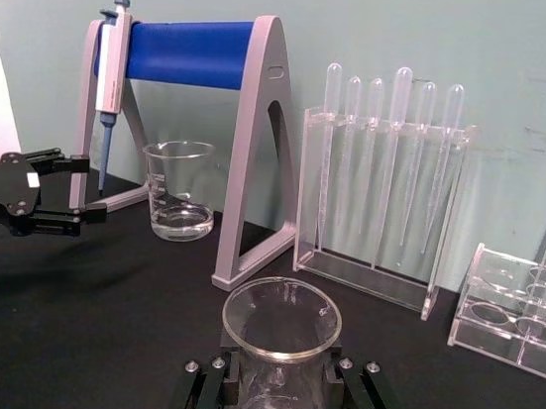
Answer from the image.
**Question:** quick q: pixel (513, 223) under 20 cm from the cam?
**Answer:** nope

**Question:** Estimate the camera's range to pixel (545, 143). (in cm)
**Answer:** 34.9 cm

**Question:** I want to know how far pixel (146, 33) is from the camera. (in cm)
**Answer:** 45.8 cm

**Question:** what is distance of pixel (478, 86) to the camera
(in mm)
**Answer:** 364 mm

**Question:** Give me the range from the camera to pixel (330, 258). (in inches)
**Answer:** 18.6 in

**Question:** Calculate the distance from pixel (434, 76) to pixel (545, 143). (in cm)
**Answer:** 11.4 cm

